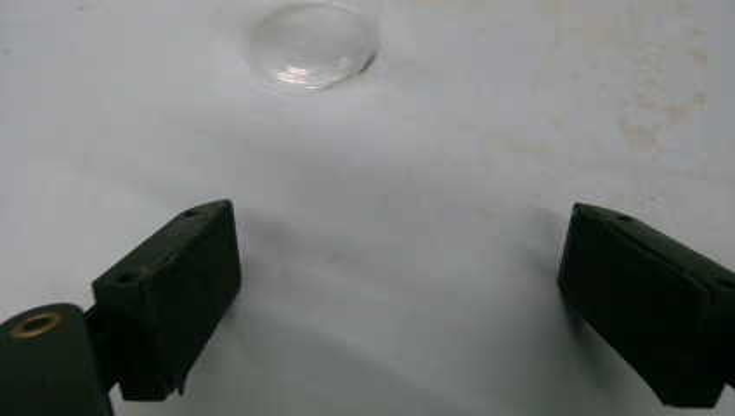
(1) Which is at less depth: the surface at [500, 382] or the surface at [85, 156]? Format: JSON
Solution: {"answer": "surface at [500, 382]"}
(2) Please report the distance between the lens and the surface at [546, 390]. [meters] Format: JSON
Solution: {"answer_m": 0.089}
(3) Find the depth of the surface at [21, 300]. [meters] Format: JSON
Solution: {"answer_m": 0.097}
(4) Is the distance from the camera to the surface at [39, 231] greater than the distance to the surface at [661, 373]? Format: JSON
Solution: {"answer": true}
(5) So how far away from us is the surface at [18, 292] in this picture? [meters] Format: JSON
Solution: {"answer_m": 0.098}
